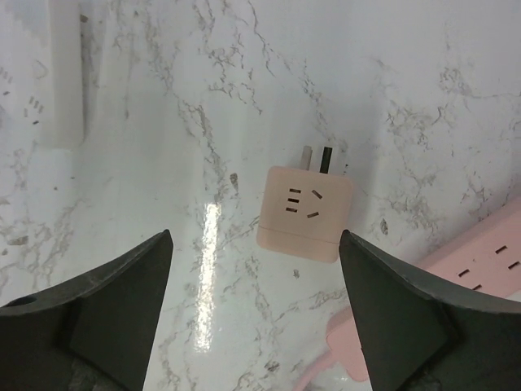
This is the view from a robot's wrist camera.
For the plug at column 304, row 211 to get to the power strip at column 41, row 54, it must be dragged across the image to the left.
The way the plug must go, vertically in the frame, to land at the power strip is up.
